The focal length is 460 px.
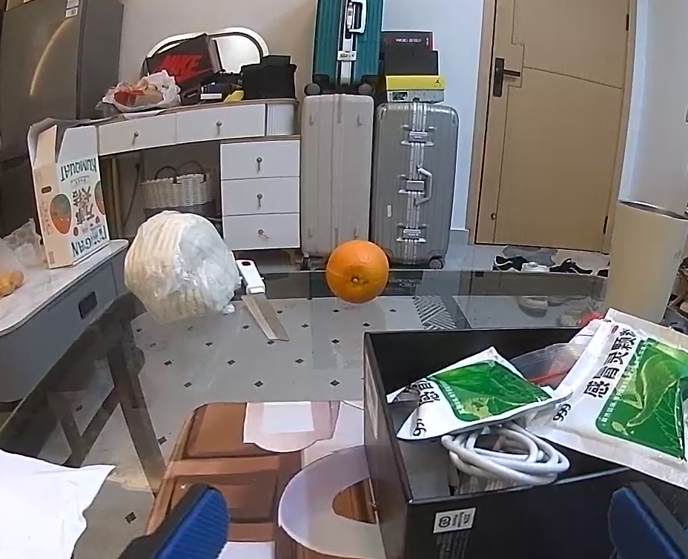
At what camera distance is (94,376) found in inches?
13.28

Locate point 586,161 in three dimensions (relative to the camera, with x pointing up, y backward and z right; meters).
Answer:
(0.737, -2.328, 1.368)

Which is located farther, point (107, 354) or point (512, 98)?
point (512, 98)

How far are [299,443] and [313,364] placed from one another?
0.099 meters

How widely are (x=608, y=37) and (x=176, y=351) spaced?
108.94 inches

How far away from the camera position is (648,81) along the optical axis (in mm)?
2031

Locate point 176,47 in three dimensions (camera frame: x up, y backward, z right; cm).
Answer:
(117.1, -195.6, -86.2)

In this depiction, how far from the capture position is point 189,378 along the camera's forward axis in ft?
1.098

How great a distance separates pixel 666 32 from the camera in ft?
5.805

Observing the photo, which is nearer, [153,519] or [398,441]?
[398,441]

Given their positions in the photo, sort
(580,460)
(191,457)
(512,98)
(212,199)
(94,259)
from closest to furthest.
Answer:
(580,460) → (191,457) → (94,259) → (212,199) → (512,98)

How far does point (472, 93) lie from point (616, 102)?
0.891 m

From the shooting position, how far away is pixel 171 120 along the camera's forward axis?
5.909 feet

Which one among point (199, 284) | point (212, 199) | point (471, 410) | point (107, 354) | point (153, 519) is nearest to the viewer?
point (471, 410)

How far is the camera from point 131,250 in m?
0.420

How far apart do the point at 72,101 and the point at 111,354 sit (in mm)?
1915

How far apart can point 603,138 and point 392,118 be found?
1.376m

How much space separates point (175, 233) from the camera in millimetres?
422

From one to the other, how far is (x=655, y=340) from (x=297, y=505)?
192 millimetres

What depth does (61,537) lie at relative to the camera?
17.8 cm

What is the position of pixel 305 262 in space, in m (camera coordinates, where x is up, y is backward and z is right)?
(0.079, -2.014, -0.169)

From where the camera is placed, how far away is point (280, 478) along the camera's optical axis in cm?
22.8

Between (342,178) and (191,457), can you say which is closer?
(191,457)
